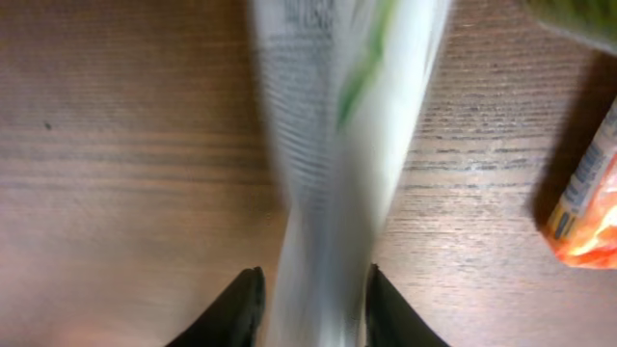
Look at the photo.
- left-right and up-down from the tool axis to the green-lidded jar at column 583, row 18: 9 cm right; 7 cm up.
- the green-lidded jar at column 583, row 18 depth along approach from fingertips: 4 cm.
